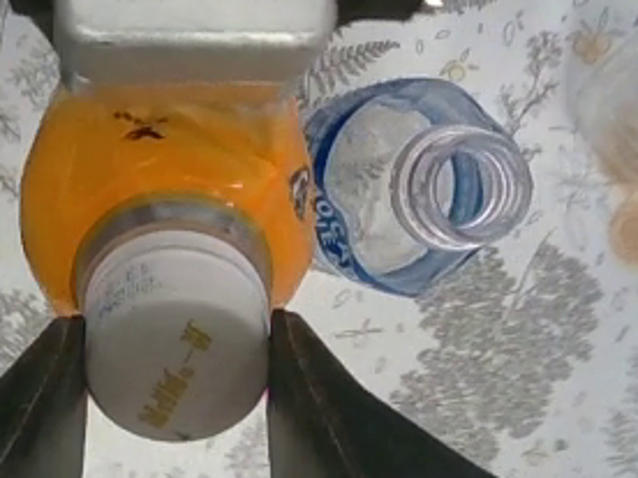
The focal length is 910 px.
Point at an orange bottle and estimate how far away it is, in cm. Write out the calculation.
Location: (165, 190)
Edge pixels: (31, 263), (308, 263)
Span in the image = 308 − 31 = 277 px
Physical span ≈ 5.3 cm
Depth = focal length × physical span ÷ span in the image = 910 × 5.3 ÷ 277 = 17.4 cm
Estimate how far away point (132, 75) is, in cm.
14.2
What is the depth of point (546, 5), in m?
0.426
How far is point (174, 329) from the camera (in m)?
0.137
